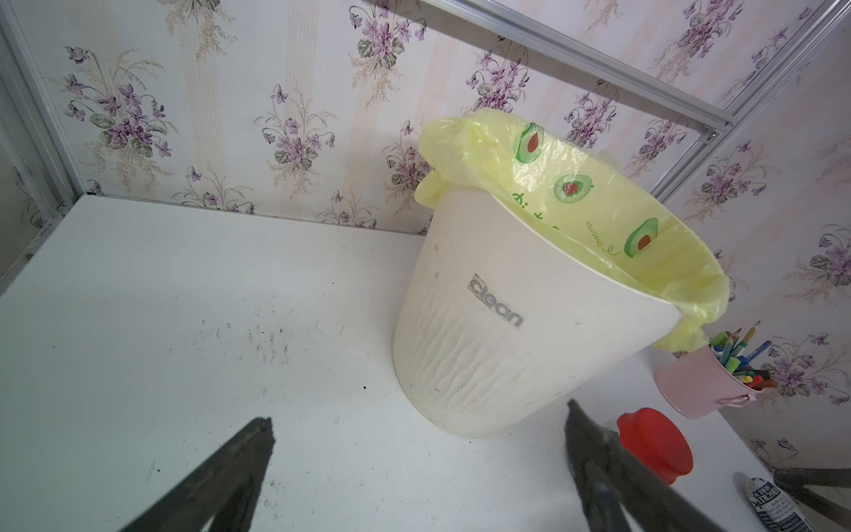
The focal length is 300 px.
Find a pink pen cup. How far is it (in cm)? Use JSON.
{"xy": [698, 386], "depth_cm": 52.3}
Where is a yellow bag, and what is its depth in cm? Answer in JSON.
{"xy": [492, 152], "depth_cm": 33.6}
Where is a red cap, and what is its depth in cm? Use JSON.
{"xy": [651, 436], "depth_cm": 33.1}
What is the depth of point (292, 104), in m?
0.448
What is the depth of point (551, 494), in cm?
38.2
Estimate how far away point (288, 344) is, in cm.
40.2
